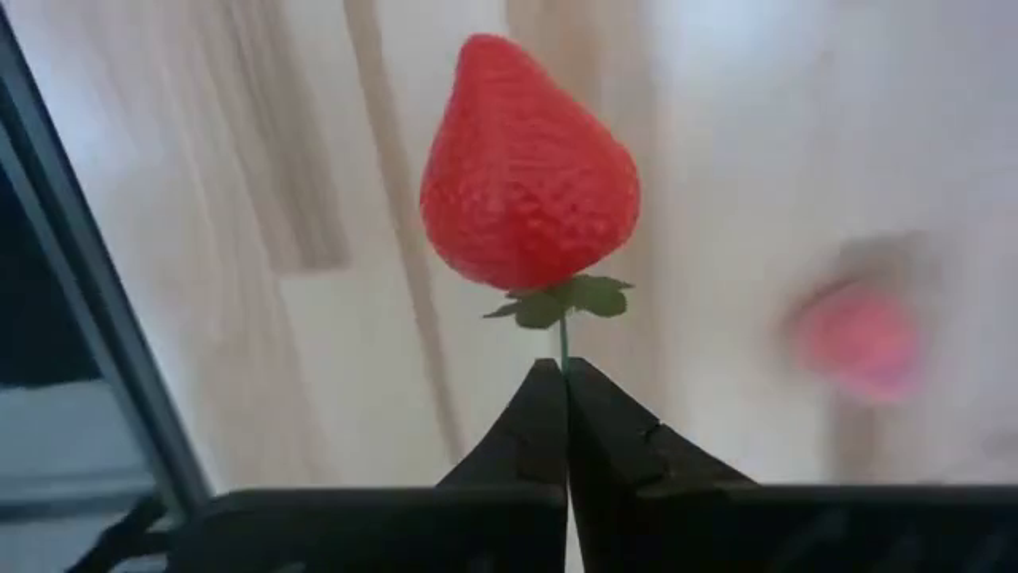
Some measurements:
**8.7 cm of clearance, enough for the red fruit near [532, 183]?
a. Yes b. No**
a

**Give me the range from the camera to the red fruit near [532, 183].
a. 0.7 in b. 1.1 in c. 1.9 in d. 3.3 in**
d

